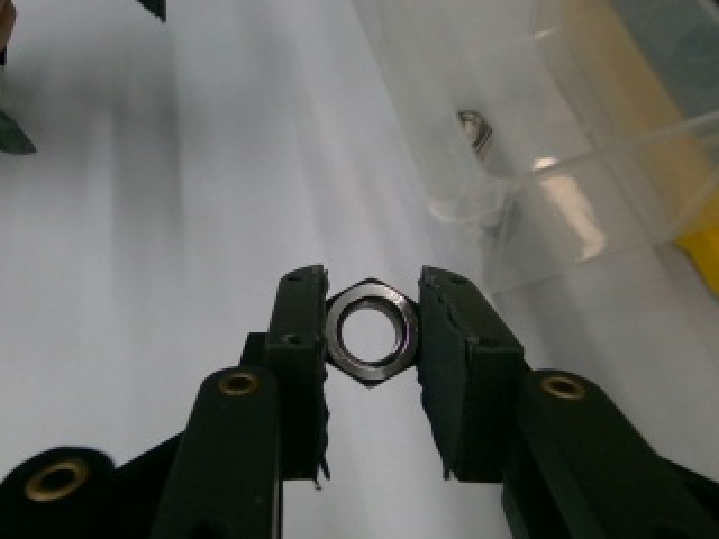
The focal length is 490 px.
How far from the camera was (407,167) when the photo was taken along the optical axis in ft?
0.794

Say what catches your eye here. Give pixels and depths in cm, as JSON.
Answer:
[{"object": "steel hex nut", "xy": [367, 333], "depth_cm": 21.1}]

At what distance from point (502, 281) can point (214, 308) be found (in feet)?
0.420

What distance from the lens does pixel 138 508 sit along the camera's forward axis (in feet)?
0.199

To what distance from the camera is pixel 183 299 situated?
0.229 meters

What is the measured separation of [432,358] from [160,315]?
176 millimetres

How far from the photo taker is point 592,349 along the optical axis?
197 mm

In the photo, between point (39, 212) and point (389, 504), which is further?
point (39, 212)

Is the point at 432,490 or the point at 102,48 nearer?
the point at 432,490

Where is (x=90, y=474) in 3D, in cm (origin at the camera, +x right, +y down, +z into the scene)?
(-3.2, 2.4, 5.5)

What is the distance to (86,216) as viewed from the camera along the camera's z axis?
0.257 metres

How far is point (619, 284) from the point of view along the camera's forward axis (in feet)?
0.677

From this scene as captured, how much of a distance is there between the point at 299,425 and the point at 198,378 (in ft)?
0.503

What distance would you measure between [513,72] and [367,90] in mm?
75

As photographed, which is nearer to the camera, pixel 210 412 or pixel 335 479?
pixel 210 412

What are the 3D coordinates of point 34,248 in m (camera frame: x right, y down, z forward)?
(-0.178, -0.012, 0.253)

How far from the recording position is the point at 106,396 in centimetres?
21.5

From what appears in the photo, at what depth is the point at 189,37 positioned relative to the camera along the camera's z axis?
0.302m
